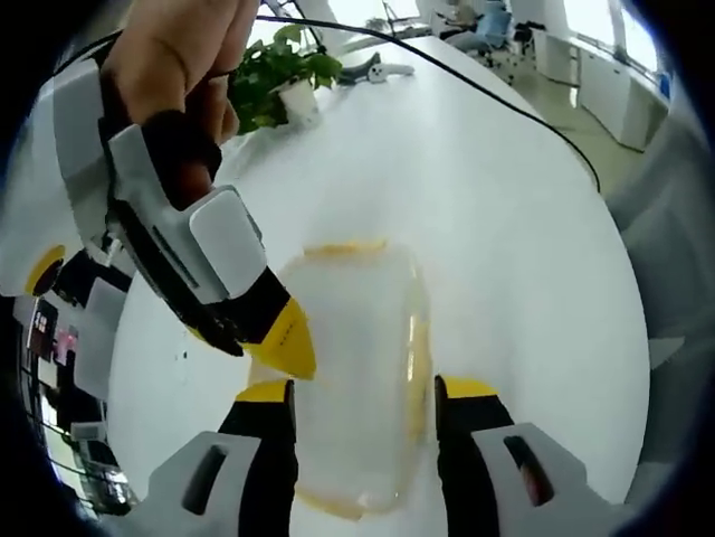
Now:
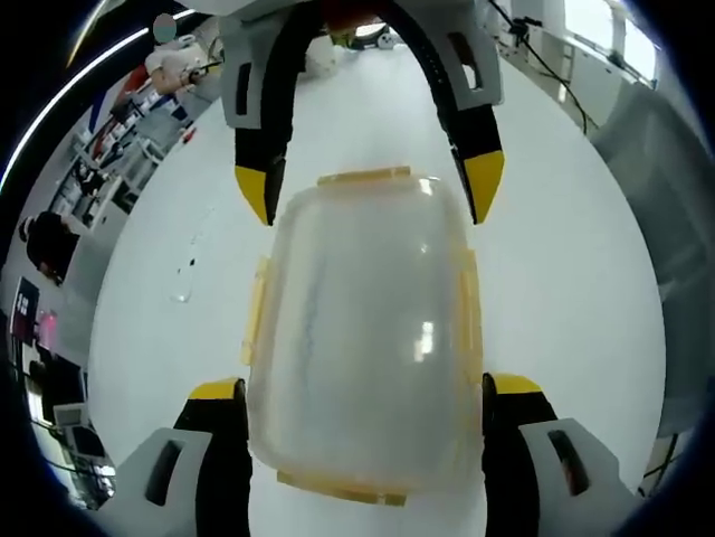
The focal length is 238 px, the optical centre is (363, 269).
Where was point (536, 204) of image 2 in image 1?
[509, 341]
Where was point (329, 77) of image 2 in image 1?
[312, 128]
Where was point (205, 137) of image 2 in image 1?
hidden
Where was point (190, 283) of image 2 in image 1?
[186, 373]
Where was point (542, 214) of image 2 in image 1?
[512, 356]
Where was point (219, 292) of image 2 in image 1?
[207, 391]
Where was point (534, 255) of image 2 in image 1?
hidden
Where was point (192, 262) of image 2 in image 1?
[186, 352]
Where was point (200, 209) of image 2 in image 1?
hidden
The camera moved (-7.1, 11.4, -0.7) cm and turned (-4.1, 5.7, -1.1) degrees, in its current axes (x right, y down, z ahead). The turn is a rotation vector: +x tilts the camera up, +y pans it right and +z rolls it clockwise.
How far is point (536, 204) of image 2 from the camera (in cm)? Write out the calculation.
Same point in image 1: (509, 341)
Lens distortion: too large to triangulate
Estimated depth ≈ 18.4 cm
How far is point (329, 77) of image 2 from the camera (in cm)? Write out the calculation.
Same point in image 1: (312, 128)
Lens distortion: too large to triangulate
Estimated depth ≈ 43.9 cm
